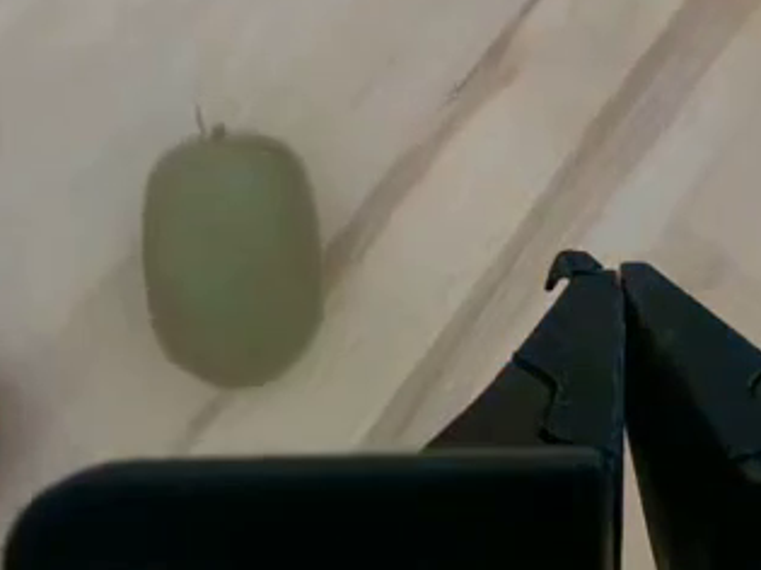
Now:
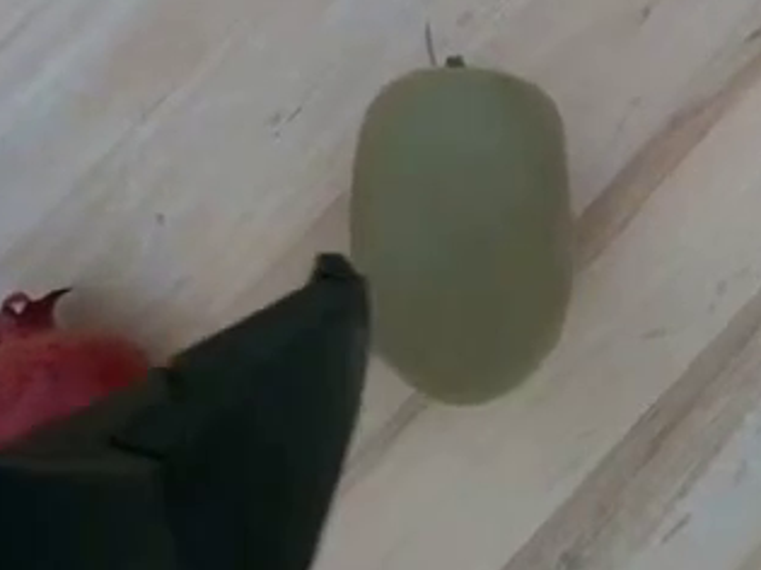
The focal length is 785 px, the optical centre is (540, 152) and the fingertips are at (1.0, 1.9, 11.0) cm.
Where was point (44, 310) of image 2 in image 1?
out of view
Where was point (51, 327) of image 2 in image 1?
out of view
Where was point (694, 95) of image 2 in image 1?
[412, 144]
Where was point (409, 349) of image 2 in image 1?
[200, 356]
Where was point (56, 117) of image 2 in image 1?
out of view
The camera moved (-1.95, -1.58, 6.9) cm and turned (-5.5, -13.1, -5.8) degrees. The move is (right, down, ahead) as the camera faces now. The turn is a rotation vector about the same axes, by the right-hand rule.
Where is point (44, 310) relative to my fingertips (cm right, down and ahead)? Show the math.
In image 1: out of view, so can't triangulate
Depth by eye: about 17.2 cm
Right of the camera = (x - centre x) * depth / focal length = (44 - 540) * 17.2 / 785 = -10.9 cm
Down from the camera = (y - centre y) * depth / focal length = (310 - 152) * 17.2 / 785 = 3.5 cm
Offset = (right, down, depth) - fingertips = (-10.9, 3.5, 17.2) - (1.0, 1.9, 11.0) = (-11.9, 1.6, 6.2) cm
Is that point where the fingertips would close? no
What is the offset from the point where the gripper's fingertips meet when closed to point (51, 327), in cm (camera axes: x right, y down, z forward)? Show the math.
In image 1: out of view, so can't triangulate
Depth by eye: about 17.1 cm
Right of the camera = (x - centre x) * depth / focal length = (51 - 540) * 17.1 / 785 = -10.7 cm
Down from the camera = (y - centre y) * depth / focal length = (327 - 152) * 17.1 / 785 = 3.8 cm
Offset = (right, down, depth) - fingertips = (-10.7, 3.8, 17.1) - (1.0, 1.9, 11.0) = (-11.7, 1.9, 6.1) cm
Is that point where the fingertips would close? no
